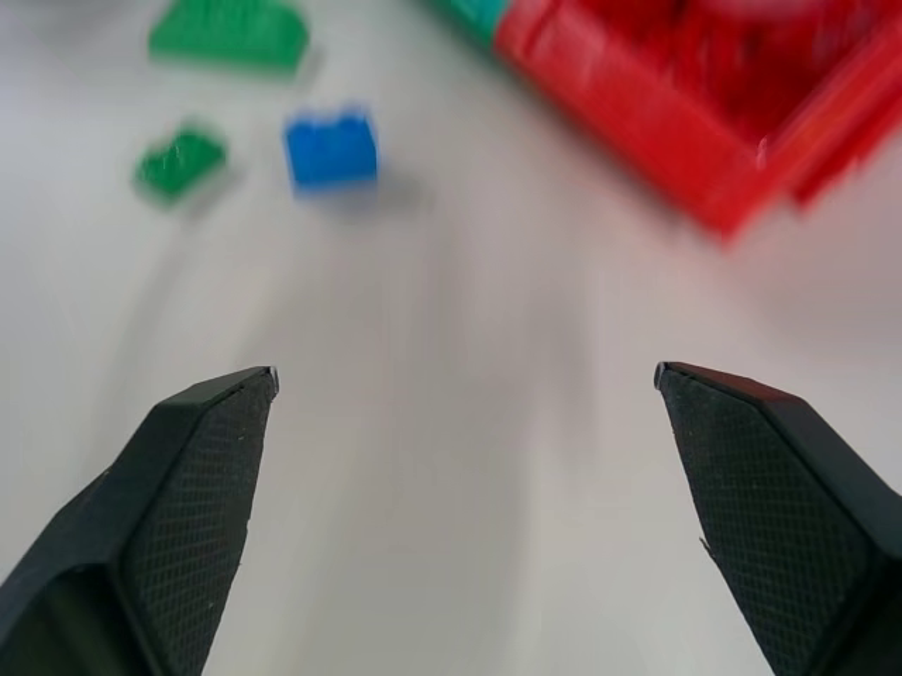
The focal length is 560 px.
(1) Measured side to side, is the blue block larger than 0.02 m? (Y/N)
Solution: Y
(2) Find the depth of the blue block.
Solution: 0.202 m
